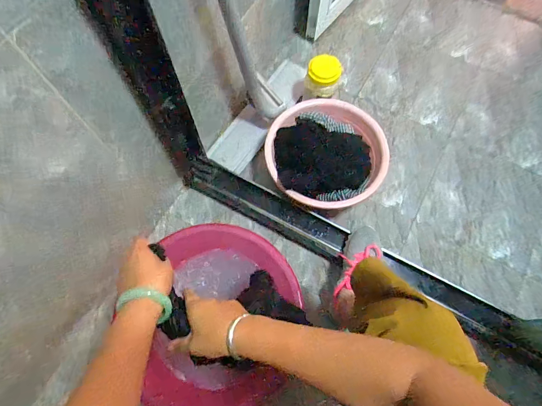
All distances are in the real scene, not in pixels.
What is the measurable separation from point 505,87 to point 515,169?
0.35 m

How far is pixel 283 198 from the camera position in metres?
0.87

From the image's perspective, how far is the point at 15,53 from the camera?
0.37 meters

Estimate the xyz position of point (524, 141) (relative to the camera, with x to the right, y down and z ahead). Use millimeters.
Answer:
(797, -193, 1033)

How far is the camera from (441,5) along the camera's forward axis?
1128 millimetres

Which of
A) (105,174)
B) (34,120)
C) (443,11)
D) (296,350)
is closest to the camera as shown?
(296,350)

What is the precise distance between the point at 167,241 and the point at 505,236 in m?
0.85

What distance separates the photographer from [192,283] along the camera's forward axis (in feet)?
2.56

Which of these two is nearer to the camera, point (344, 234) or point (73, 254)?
point (73, 254)

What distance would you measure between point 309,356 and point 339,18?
1.12 metres

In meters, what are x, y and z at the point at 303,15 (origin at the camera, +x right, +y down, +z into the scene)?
(0.101, -0.585, 1.024)

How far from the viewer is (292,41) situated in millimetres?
1071

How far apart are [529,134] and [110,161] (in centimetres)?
120.6

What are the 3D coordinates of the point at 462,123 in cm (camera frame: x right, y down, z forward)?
(64.9, -27.0, 111.6)

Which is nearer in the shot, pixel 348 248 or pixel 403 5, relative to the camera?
pixel 348 248

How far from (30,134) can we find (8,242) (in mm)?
171

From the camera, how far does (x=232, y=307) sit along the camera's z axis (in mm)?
465

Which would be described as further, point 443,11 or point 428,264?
point 443,11

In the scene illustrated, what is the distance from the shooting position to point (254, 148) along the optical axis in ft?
3.09

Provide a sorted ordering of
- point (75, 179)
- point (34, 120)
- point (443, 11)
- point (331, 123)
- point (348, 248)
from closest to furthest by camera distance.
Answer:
point (34, 120)
point (75, 179)
point (348, 248)
point (331, 123)
point (443, 11)

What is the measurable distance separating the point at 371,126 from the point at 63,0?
0.68 metres

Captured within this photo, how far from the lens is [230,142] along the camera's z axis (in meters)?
0.95

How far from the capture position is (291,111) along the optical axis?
885 millimetres
